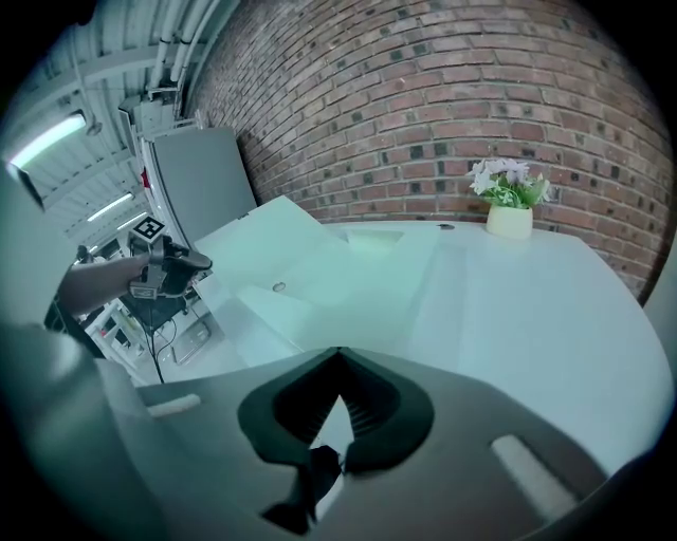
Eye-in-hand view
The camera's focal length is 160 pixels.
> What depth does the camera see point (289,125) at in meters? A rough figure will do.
Maybe 0.60 metres.
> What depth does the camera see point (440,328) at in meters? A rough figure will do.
Maybe 0.17 metres.
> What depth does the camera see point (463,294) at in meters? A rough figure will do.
Maybe 0.20 metres.
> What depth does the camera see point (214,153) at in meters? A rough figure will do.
Maybe 0.68 metres.
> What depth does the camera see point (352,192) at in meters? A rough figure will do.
Maybe 0.64 metres.
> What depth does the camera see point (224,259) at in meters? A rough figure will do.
Maybe 0.34 metres.
